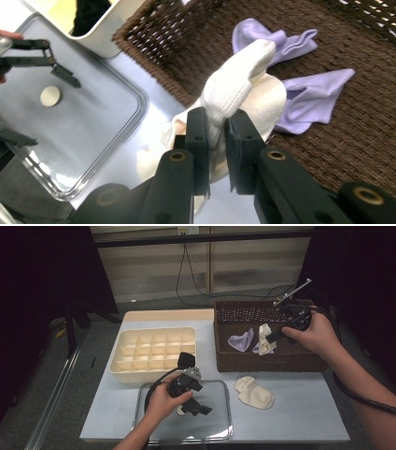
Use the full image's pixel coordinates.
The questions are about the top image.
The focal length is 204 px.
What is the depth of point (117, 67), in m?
0.330
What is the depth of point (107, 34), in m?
0.289
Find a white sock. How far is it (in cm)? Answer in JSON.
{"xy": [238, 86], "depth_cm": 9.6}
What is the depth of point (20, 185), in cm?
42.0
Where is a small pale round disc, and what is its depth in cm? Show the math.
Location: (51, 95)
Edge pixels: (51, 86), (51, 106)
Apparent span = 106 - 86 = 20 px
Physical span: about 3.3 cm
Distance = focal length * physical span / apparent span = 204 * 3.3 / 20 = 33.7 cm
